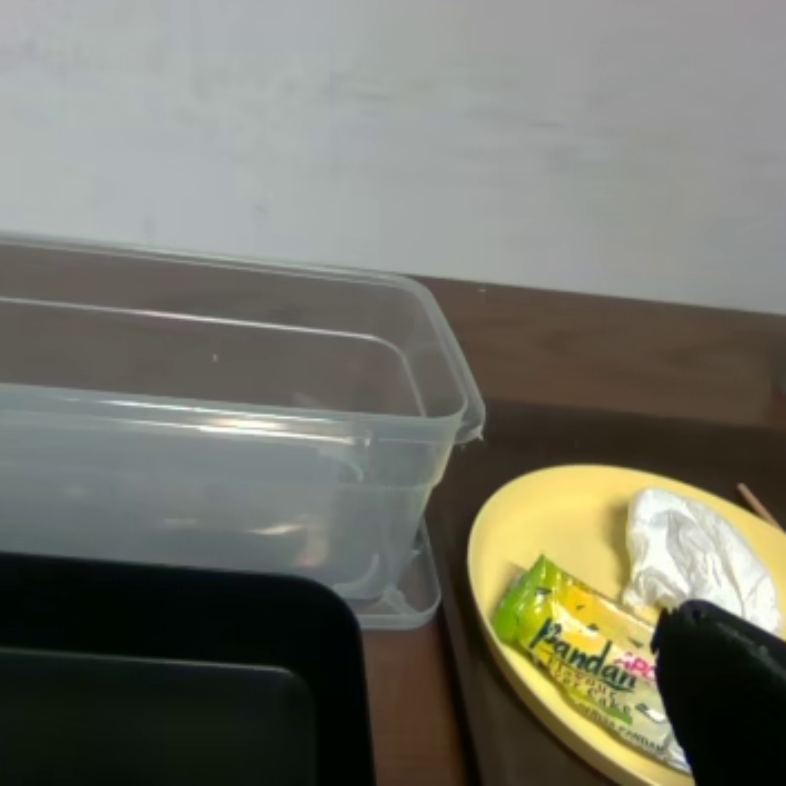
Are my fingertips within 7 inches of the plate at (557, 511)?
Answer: No.
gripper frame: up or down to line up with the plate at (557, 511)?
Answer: Down.
